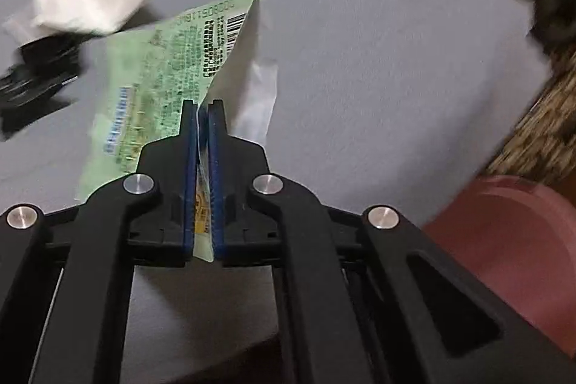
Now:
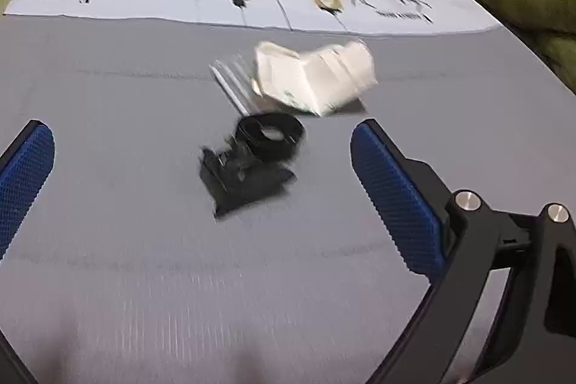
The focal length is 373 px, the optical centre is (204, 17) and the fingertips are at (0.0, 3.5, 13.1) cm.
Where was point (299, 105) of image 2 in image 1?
[88, 28]
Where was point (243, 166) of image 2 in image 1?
[22, 85]
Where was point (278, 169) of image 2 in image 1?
[56, 81]
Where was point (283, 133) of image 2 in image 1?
[61, 49]
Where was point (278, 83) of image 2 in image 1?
[65, 15]
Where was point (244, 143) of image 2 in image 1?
[24, 67]
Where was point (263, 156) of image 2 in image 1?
[44, 74]
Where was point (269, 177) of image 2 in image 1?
[45, 88]
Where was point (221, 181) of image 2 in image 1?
out of view
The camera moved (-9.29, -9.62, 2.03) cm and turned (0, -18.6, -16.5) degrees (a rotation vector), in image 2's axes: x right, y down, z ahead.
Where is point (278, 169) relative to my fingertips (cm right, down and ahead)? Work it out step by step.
In image 1: (56, 81)
Lens distortion: too large to triangulate
Depth ≈ 28.1 cm
Right of the camera ≈ 6.0 cm
Down from the camera ≈ 12.4 cm
From the fingertips = (right, down, depth) - fingertips = (6.0, 12.4, 28.1) - (0.0, 3.5, 13.1) = (6.0, 8.9, 15.0) cm
Between the fingers? no
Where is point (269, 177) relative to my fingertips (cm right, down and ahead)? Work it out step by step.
In image 1: (45, 88)
Lens distortion: too large to triangulate
Depth ≈ 27.2 cm
Right of the camera ≈ 5.1 cm
Down from the camera ≈ 12.6 cm
From the fingertips = (right, down, depth) - fingertips = (5.1, 12.6, 27.2) - (0.0, 3.5, 13.1) = (5.1, 9.1, 14.1) cm
Between the fingers? no
